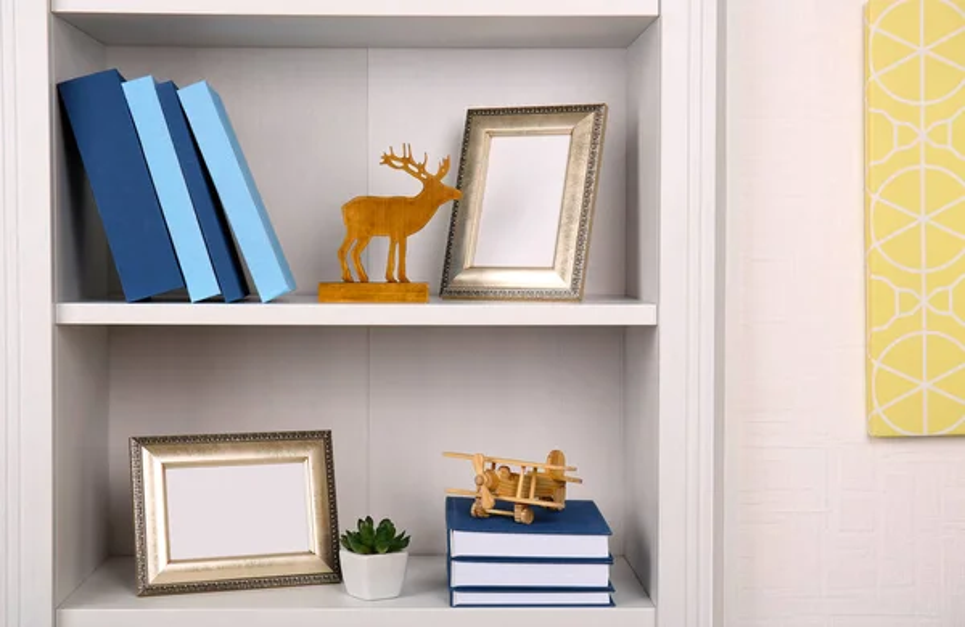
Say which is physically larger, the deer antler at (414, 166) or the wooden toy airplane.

the wooden toy airplane

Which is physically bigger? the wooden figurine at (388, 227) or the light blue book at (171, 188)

the light blue book

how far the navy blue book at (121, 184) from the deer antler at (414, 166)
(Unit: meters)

about 0.3 m

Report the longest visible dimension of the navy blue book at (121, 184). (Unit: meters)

about 0.2 m

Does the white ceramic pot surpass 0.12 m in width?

no

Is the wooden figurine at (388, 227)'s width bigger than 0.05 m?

yes

